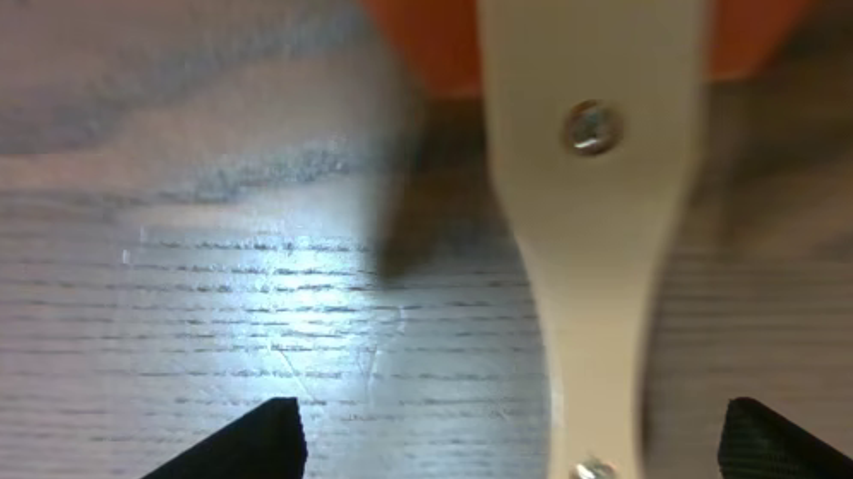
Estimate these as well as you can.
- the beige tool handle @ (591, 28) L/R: right
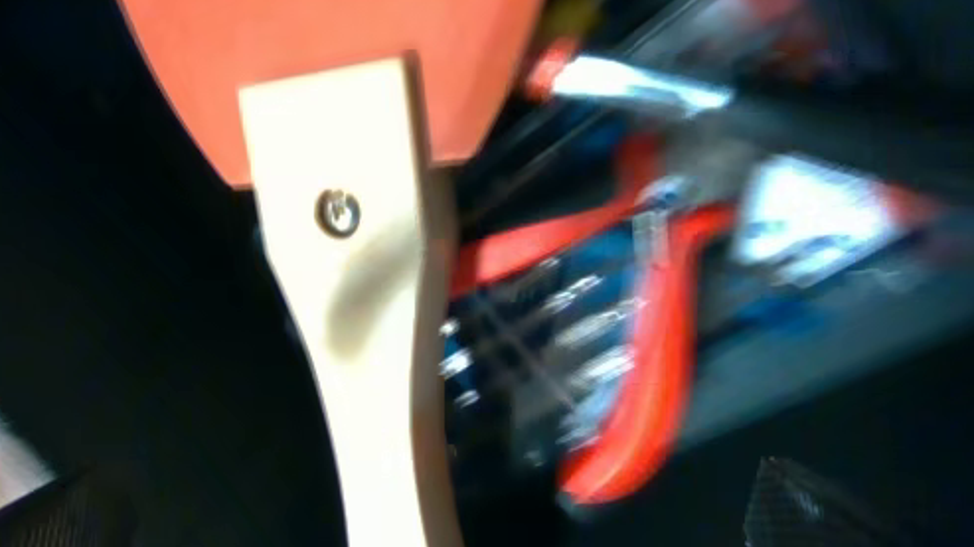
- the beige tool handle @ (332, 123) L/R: left
